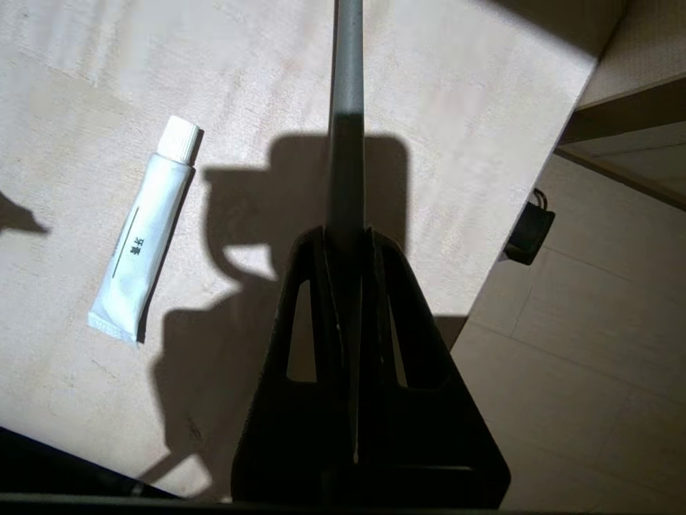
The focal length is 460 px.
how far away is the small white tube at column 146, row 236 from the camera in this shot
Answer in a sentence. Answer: The distance from the camera to the small white tube at column 146, row 236 comes out to 13.4cm.
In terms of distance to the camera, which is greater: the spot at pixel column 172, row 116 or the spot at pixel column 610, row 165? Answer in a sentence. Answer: Of the two, the spot at pixel column 172, row 116 and the spot at pixel column 610, row 165, the farther is the spot at pixel column 610, row 165.
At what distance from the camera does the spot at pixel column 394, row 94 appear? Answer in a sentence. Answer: Along the camera's viewing axis, the spot at pixel column 394, row 94 is 15.1cm out.
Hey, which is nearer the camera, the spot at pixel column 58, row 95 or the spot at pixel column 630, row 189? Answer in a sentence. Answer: Of the spot at pixel column 58, row 95 and the spot at pixel column 630, row 189, the lower depth value goes to the spot at pixel column 58, row 95.
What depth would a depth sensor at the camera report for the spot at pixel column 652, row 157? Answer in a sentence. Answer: In camera coordinates, the spot at pixel column 652, row 157 has a depth of 78.3cm.
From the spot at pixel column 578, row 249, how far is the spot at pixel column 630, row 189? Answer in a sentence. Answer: The straight-line distance between the spot at pixel column 578, row 249 and the spot at pixel column 630, row 189 is 15.4cm.
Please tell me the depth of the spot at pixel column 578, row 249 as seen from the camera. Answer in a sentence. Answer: The z-distance from the camera to the spot at pixel column 578, row 249 is 96.7cm.
